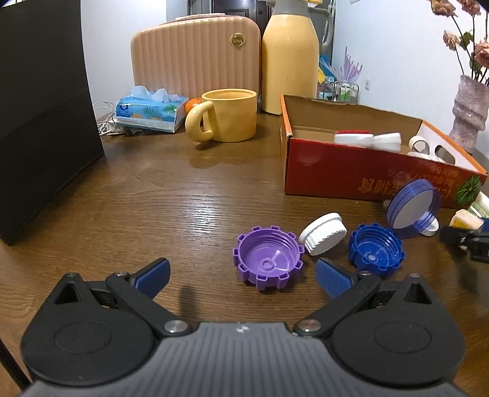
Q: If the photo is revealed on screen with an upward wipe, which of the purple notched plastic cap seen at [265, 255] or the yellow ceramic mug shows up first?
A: the purple notched plastic cap
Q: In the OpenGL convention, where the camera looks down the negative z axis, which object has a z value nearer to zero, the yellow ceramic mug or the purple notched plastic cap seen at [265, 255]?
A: the purple notched plastic cap
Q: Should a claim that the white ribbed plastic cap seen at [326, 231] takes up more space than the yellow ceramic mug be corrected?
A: yes
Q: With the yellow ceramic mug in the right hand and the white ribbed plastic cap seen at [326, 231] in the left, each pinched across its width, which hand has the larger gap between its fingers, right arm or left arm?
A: right arm
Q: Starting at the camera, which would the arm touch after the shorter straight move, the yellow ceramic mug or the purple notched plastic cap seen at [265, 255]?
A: the purple notched plastic cap
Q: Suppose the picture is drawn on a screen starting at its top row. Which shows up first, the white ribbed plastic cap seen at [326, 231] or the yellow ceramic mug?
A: the yellow ceramic mug
